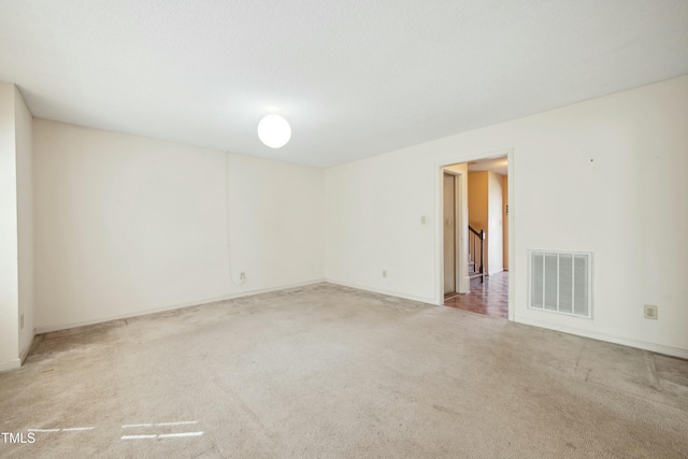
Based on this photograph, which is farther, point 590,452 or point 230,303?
point 230,303

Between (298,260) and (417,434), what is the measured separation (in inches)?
167

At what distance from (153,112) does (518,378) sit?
13.7 feet

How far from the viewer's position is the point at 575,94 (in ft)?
8.74

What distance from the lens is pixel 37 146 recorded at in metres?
3.13

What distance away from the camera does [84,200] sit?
3398 millimetres

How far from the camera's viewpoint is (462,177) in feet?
15.9

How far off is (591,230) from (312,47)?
310 cm

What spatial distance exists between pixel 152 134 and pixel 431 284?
438cm

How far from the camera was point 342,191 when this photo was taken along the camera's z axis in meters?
5.62

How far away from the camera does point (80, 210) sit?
11.1 ft

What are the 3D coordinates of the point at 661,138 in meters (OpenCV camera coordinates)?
(2.78, -0.80, 2.46)

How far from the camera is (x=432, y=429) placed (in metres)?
1.58

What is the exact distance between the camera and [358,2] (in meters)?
1.54

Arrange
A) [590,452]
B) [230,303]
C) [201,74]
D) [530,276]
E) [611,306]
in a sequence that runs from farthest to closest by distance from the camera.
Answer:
[230,303], [530,276], [611,306], [201,74], [590,452]

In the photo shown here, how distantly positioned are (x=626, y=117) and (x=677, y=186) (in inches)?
29.2

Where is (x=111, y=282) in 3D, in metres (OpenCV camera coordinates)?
(-2.95, 0.67, 3.57)

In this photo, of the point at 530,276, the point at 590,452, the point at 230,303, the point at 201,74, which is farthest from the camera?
the point at 230,303

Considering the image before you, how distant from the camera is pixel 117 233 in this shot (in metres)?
3.62

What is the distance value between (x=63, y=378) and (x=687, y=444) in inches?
157

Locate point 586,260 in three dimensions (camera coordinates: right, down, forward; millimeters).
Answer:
(2453, 315, 2846)

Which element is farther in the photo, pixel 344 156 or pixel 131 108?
pixel 344 156

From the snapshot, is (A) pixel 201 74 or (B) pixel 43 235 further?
(B) pixel 43 235
